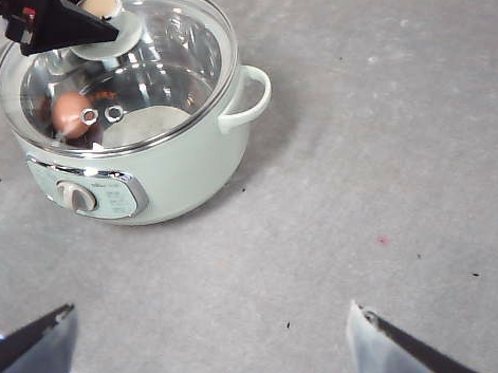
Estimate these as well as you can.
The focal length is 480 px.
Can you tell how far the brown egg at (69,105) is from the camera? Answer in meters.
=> 0.502 m
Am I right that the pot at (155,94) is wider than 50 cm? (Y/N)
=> N
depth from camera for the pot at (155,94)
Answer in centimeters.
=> 56.9 cm
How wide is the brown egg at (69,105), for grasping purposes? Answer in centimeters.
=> 3.0 cm
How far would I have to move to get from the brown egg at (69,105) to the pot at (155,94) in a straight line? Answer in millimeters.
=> 110 mm
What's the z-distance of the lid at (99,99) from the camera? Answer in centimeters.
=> 54.7 cm
